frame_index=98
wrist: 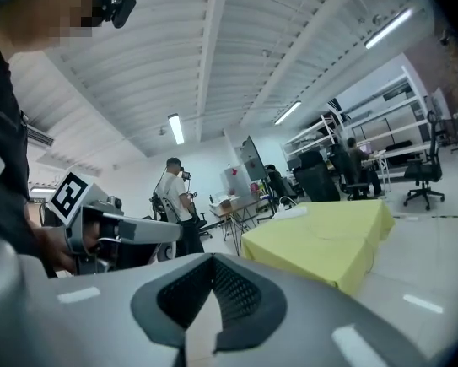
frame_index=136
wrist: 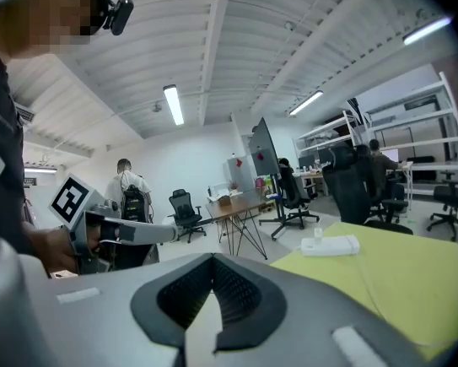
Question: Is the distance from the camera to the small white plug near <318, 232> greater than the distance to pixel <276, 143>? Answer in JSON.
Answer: {"answer": false}

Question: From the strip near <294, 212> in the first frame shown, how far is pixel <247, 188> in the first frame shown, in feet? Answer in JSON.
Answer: {"answer_ft": 8.8}

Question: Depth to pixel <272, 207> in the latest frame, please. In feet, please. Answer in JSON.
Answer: {"answer_ft": 11.0}

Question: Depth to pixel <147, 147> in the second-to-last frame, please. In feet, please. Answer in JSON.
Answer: {"answer_ft": 9.9}

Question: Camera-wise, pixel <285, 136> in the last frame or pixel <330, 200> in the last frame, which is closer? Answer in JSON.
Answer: {"answer": "pixel <330, 200> in the last frame"}

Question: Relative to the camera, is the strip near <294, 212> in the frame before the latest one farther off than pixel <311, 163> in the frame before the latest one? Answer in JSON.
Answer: {"answer": false}

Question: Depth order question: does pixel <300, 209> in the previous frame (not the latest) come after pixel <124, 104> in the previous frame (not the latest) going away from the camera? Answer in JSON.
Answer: {"answer": false}

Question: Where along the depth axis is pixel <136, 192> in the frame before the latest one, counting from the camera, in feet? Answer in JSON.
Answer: {"answer_ft": 10.2}

